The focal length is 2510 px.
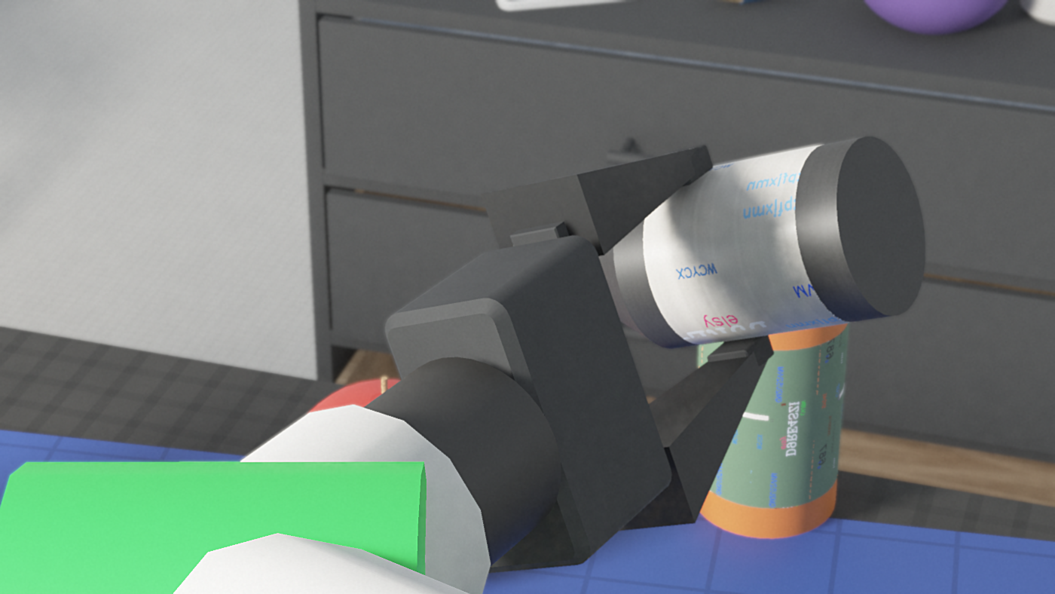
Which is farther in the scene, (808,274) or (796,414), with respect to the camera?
(796,414)

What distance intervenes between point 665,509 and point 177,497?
0.216 m

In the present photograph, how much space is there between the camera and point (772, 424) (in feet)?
3.302

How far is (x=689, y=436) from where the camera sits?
0.783 meters

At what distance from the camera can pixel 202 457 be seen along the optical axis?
108.5cm

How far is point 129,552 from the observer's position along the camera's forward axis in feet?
1.939

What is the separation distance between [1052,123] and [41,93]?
181.6 centimetres

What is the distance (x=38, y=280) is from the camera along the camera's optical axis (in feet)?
9.630

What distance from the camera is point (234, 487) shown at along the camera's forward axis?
0.608 metres

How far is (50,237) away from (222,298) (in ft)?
0.870

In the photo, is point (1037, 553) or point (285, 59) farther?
point (285, 59)

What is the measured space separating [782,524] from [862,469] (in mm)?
1211

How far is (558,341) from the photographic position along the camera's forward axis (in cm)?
72.2

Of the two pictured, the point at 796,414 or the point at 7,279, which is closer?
the point at 796,414

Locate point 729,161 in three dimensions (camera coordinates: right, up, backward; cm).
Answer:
(15.9, 10.7, -198.7)

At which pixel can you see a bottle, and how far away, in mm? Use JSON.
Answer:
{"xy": [775, 248], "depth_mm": 798}

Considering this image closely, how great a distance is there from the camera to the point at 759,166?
816mm

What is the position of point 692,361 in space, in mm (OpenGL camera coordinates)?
(137, -54, -2089)
